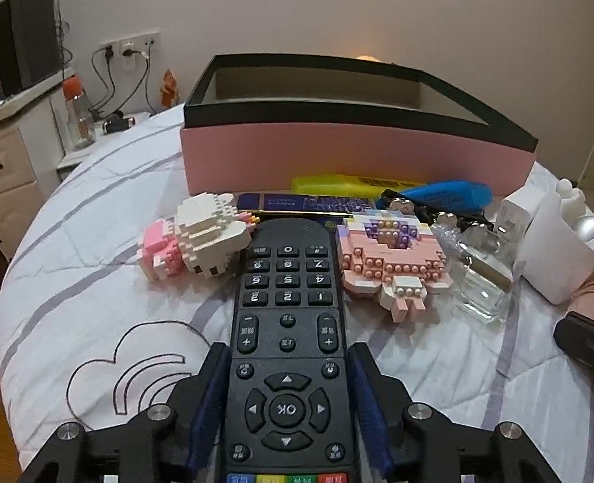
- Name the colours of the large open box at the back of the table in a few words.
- Pink with a black rim
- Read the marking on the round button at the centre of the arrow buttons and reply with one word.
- OK
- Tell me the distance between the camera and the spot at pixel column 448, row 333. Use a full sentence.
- The spot at pixel column 448, row 333 lies at roughly 0.129m from the camera.
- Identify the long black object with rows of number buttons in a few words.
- A remote control
